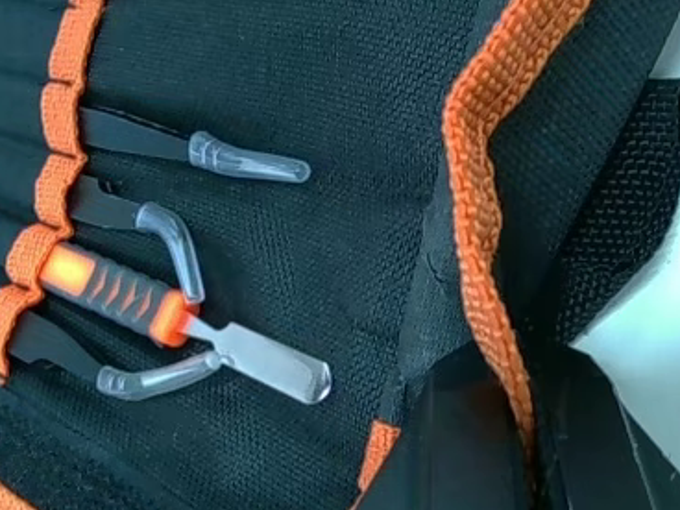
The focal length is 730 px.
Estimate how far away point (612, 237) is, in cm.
9.8
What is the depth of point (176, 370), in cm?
12.7
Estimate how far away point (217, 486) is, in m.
0.123
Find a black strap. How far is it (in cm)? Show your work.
Location: (636, 206)
Endpoints: (590, 195), (666, 235)
Span in pixels = sqrt((666 - 590)**2 + (235 - 195)**2) = 86 px
Actual span ~ 1.1 cm
Depth = focal length * actual span / span in pixels = 730 * 1.1 / 86 = 9.3 cm
